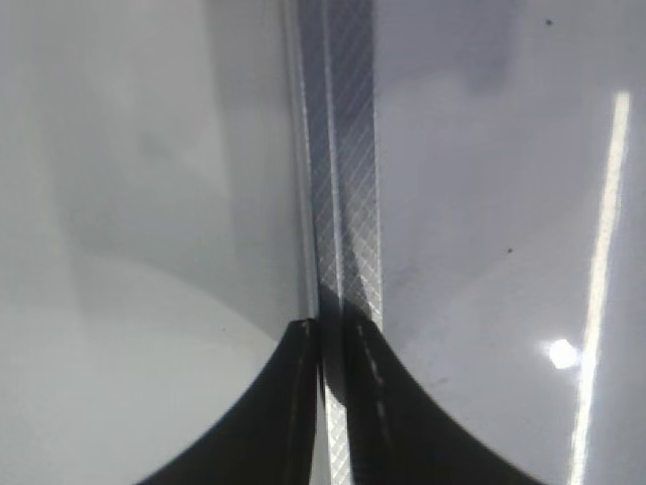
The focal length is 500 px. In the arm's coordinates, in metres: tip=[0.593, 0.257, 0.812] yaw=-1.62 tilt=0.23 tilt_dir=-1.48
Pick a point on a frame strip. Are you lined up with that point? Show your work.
Frame strip: at (342, 152)
Going straight down, the gripper lands at: (328, 357)
Error right in the image ≈ 0.004 m
Error up in the image ≈ 0.051 m
Image right, in the arm's axes = (cos(yaw), sin(yaw)) = (cos(-1.62), sin(-1.62)) = (-0.049, -0.999)
Image up, in the arm's axes = (-sin(yaw), cos(yaw)) = (0.999, -0.049)
Move = error right * image right + error up * image up = 0.004 * (-0.049, -0.999) + 0.051 * (0.999, -0.049) = (0.051, -0.006) m
Target = tip + move = (0.593, 0.257) + (0.051, -0.006) = (0.644, 0.251) m
Length of the move = sqrt(0.051^2 + (-0.006)^2) = 0.051 m
Lined up (within 0.02 m)? 0.051 >= 0.02, so no
